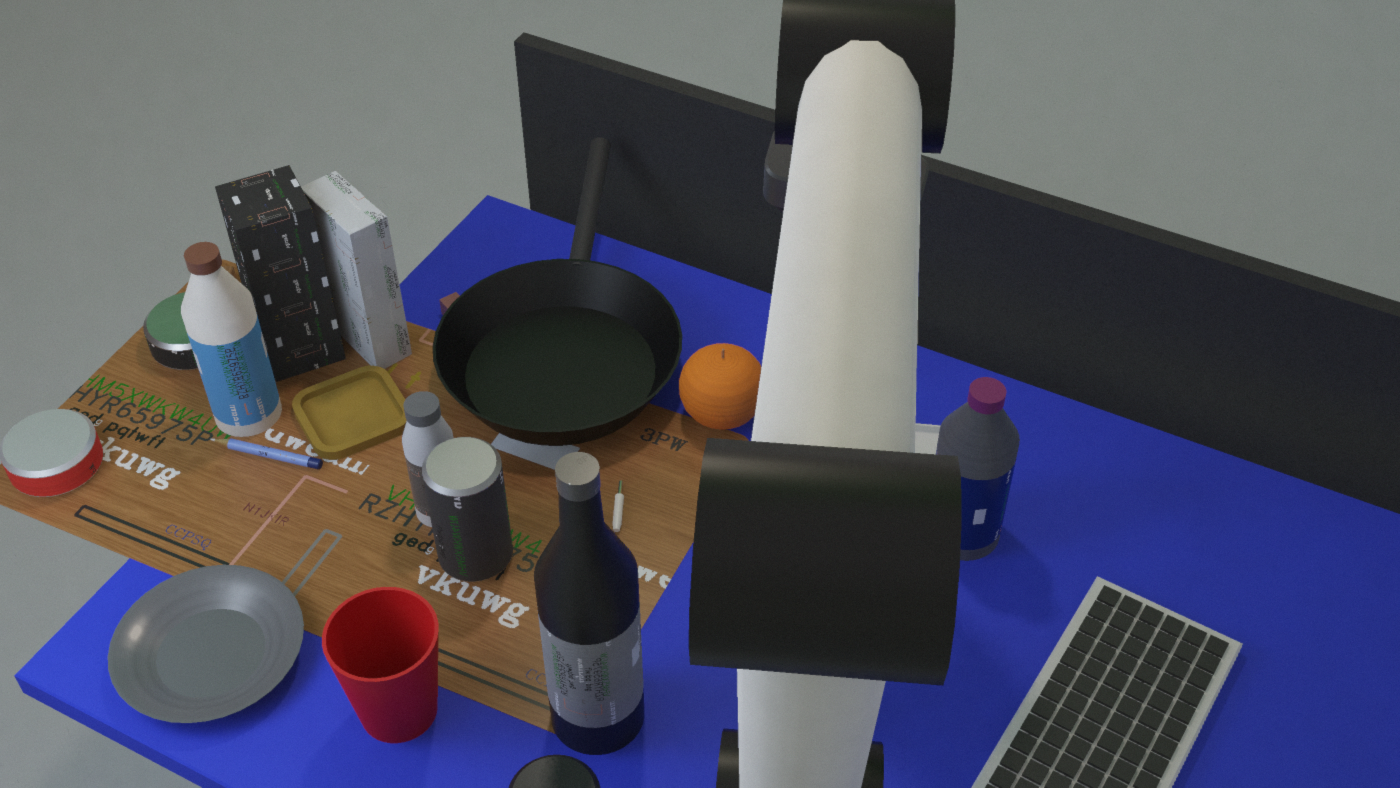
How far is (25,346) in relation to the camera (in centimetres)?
272.5

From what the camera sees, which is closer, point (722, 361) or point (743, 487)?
point (743, 487)

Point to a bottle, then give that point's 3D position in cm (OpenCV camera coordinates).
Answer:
[981,463], at (23.2, 5.7, 131.8)

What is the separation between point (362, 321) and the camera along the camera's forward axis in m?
1.533

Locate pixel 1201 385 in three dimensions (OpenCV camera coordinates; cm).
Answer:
(49.6, -0.8, 158.2)

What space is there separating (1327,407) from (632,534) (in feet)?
2.215

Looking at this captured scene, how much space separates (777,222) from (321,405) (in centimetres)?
51.9

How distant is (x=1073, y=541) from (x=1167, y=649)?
140mm

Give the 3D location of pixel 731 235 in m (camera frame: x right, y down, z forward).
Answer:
(0.035, -0.174, 1.760)

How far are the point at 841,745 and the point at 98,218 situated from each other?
8.226 ft

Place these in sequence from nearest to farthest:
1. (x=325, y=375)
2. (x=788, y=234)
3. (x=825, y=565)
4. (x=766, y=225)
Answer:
(x=825, y=565) < (x=788, y=234) < (x=325, y=375) < (x=766, y=225)

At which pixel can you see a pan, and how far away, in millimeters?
(560,340), 1597 millimeters

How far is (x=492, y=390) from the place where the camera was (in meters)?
1.549

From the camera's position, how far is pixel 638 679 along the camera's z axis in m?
1.238

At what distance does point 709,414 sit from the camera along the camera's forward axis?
1476 mm

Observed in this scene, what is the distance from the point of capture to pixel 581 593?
113.2 centimetres

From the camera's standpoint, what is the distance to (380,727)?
1.259 meters

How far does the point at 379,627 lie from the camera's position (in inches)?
50.32

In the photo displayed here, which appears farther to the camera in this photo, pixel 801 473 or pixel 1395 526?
pixel 1395 526
